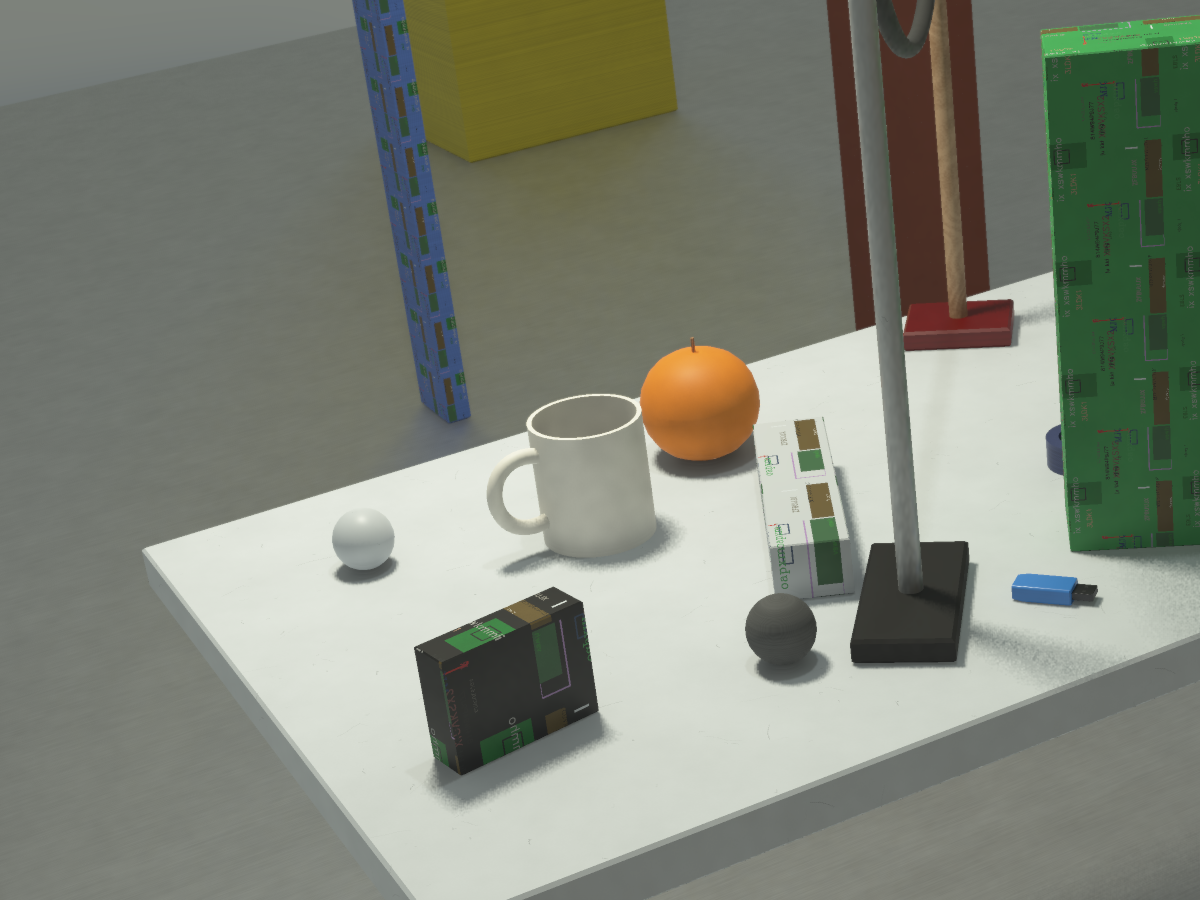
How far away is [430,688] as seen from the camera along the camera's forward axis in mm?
1187

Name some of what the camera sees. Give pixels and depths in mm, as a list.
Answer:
- plug (1051, 589): 1278 mm
- ball (363, 538): 1417 mm

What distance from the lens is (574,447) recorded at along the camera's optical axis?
4.546 feet

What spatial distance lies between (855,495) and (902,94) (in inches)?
56.44

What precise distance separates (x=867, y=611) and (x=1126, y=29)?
35.4cm

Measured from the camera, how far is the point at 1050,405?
5.056 feet

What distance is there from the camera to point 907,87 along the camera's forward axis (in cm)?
277.2

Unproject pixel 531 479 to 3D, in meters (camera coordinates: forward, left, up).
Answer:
(1.539, 0.047, -0.020)

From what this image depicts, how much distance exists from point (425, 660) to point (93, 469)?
2.202 meters

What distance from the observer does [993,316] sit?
1667mm

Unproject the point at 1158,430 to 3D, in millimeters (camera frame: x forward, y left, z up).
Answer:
(1299, -322, 11)

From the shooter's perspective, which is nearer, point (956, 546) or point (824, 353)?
point (956, 546)

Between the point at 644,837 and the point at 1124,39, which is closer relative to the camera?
the point at 644,837

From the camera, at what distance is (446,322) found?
3212 mm

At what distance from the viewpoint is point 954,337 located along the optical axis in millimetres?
1653

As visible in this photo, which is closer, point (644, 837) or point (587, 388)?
point (644, 837)

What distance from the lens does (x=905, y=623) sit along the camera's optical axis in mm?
1252

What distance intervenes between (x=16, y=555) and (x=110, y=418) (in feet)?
1.555
